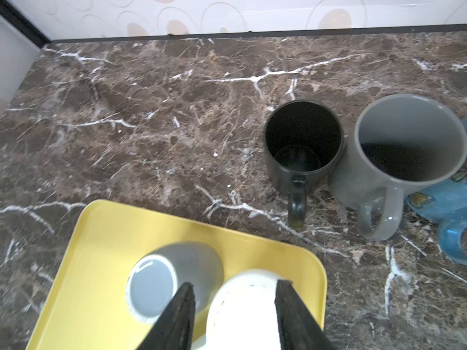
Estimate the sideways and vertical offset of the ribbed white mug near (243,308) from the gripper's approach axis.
0.9 centimeters right and 8.5 centimeters down

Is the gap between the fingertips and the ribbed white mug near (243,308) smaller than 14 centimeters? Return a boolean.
True

